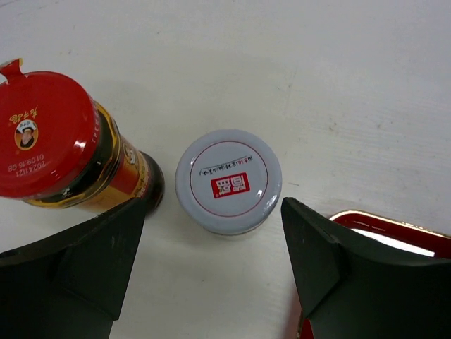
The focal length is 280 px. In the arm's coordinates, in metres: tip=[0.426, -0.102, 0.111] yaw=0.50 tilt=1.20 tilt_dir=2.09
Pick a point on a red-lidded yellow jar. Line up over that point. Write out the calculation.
Red-lidded yellow jar: pixel (66, 157)
Spot straight below the gripper: (212, 205)
Gap right in the image ≈ -0.064 m
Gap up in the image ≈ 0.014 m
Image right, in the arm's axes = (cos(yaw), sin(yaw)) = (cos(0.50), sin(0.50)) = (0.878, 0.479)
Image up, in the arm's axes = (-sin(yaw), cos(yaw)) = (-0.479, 0.878)
Move = gap right · image right + gap up · image up = -0.064 · (0.878, 0.479) + 0.014 · (-0.479, 0.878) = (-0.063, -0.018) m
Target = tip + move = (0.426, -0.102) + (-0.063, -0.018) = (0.363, -0.120) m
Distance to move = √((-0.063)² + (-0.018)²) = 0.066 m
Lined up to begin with (within 0.02 m)? 0.066 ≥ 0.02, so no
